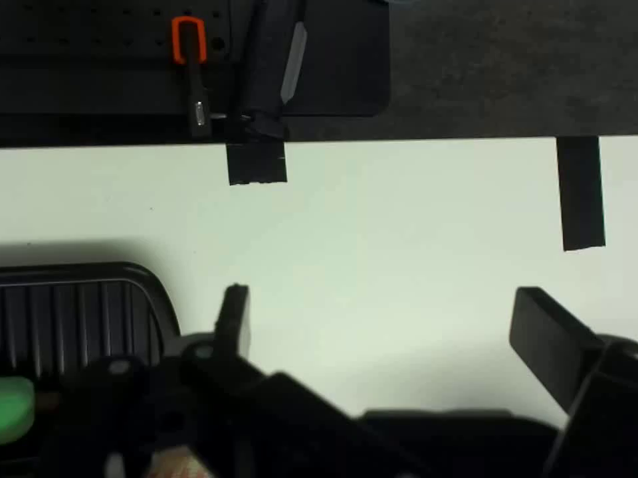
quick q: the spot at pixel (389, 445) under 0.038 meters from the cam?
No.
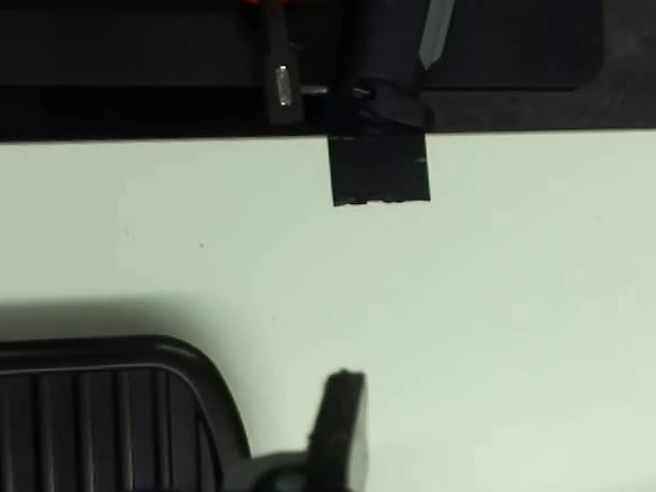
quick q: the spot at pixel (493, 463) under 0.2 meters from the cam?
No.
